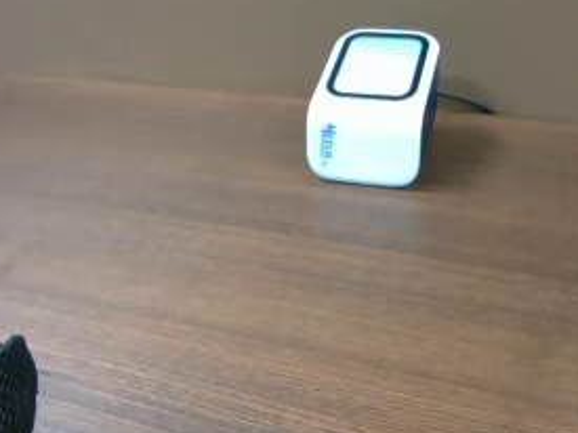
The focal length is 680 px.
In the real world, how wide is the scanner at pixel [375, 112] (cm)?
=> 9.6
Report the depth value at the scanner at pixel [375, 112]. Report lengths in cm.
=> 51.5
